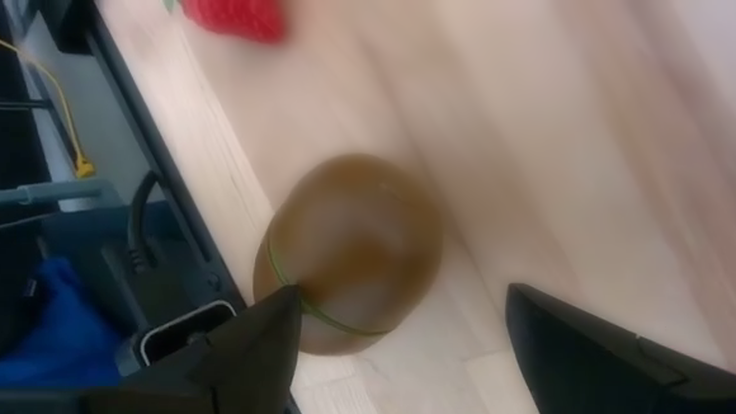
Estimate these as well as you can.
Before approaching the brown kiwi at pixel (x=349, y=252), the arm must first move 0.014 m to the left and 0.013 m up.
